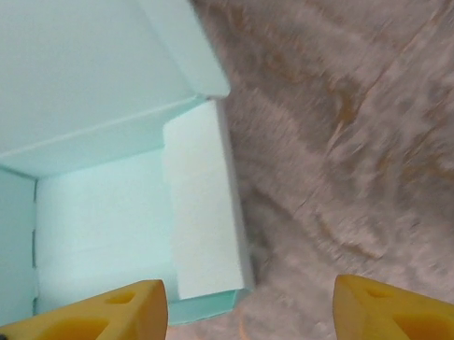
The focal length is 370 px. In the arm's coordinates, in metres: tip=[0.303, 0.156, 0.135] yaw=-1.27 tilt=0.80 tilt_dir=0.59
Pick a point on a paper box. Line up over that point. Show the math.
Paper box: pixel (86, 81)
Going straight down, the gripper lands at: (308, 284)
Gap right in the picture ≈ -0.088 m
Gap up in the picture ≈ 0.094 m
Picture right, in the arm's axes = (cos(yaw), sin(yaw)) = (cos(-1.27), sin(-1.27)) = (0.296, -0.955)
Picture up, in the arm's axes = (-sin(yaw), cos(yaw)) = (0.955, 0.296)
Move = gap right × picture right + gap up × picture up = -0.088 × (0.296, -0.955) + 0.094 × (0.955, 0.296) = (0.064, 0.112) m
New position = tip + move = (0.303, 0.156) + (0.064, 0.112) = (0.367, 0.268) m
Distance to move = √(0.064² + 0.112²) = 0.129 m
Lined up to begin with (within 0.02 m)? 0.129 ≥ 0.02, so no
